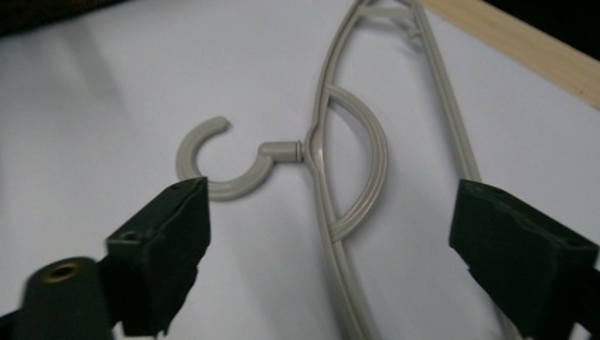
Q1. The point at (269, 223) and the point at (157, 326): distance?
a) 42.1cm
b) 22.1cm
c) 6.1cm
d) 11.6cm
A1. d

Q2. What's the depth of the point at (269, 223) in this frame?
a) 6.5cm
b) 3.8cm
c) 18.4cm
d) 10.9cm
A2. c

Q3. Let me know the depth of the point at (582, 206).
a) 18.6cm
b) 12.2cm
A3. a

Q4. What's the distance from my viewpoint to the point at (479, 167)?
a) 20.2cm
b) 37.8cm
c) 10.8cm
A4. a

